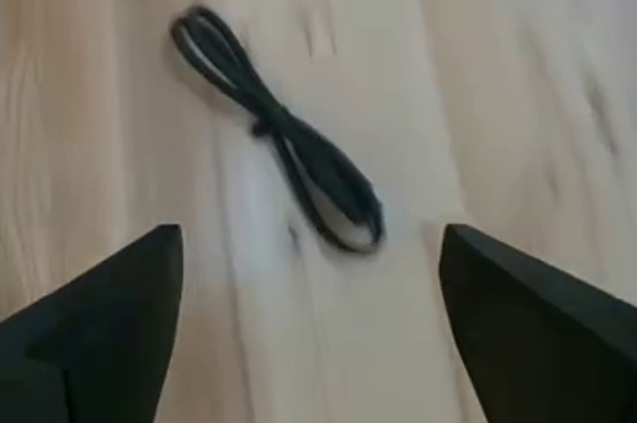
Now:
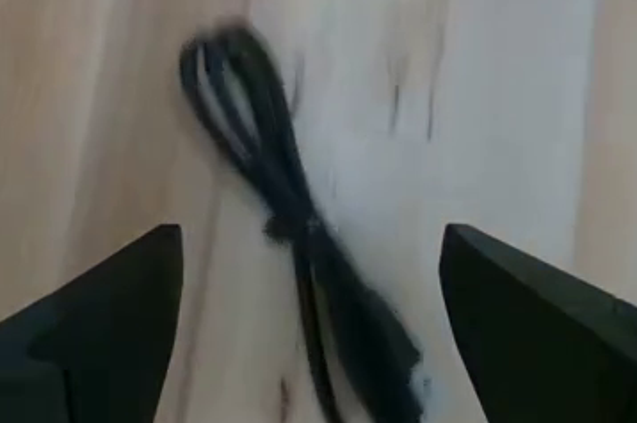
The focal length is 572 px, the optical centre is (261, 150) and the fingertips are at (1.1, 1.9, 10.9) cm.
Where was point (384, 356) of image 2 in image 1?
[352, 179]
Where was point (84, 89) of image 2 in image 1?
[111, 70]
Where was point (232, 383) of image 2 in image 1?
[257, 237]
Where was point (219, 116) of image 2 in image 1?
[207, 63]
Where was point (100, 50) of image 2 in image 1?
[115, 43]
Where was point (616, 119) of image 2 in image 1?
[446, 25]
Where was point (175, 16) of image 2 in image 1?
[157, 11]
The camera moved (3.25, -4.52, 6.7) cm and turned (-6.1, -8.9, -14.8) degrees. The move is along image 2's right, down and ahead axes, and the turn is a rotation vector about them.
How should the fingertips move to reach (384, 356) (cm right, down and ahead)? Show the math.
Same point in image 1: (352, 179)
Lens distortion: small
With the camera's turn undone = (352, 179) rotated by (6.1, 8.9, 14.8) degrees = (442, 153)
Shift in y = 153 - 356 = -203 px
Pixels from centre = 153 - 150 = 3 px
Depth = (focal length * move down - pixels from centre * move ahead) / shift = (572 * (-4.52) - 3 * 6.7) / (-203) = (-2585.44 - 20.1) / (-203) = -2605.54 / (-203) = 12.8 cm
Right of the camera = (x - centre x) * depth / focal length = (384 - 261) * 12.8 / 572 = 2.8 cm
Down from the camera = (y - centre y) * depth / focal length = (356 - 150) * 12.8 / 572 = 4.6 cm
Offset = (right, down, depth) - fingertips = (2.8, 4.6, 12.8) - (1.1, 1.9, 10.9) = (1.7, 2.7, 1.9) cm
Between the fingers? no
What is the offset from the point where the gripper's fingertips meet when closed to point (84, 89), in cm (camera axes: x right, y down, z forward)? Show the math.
Same point in image 1: (111, 70)
Lens distortion: small
With the camera's turn undone = (111, 70) rotated by (6.1, 8.9, 14.8) degrees = (233, -14)
Shift in x = 233 - 84 = 149 px
Pixels from centre = 233 - 261 = -28 px
Depth = (focal length * move right - pixels from centre * move ahead) / shift = (572 * 3.25 - (-28) * 6.7) / 149 = (1859 - (-187.6)) / 149 = 2046.6 / 149 = 13.7 cm
Right of the camera = (x - centre x) * depth / focal length = (84 - 261) * 13.7 / 572 = -4.2 cm
Down from the camera = (y - centre y) * depth / focal length = (89 - 150) * 13.7 / 572 = -1.5 cm
Offset = (right, down, depth) - fingertips = (-4.2, -1.5, 13.7) - (1.1, 1.9, 10.9) = (-5.3, -3.4, 2.8) cm
Between the fingers? no
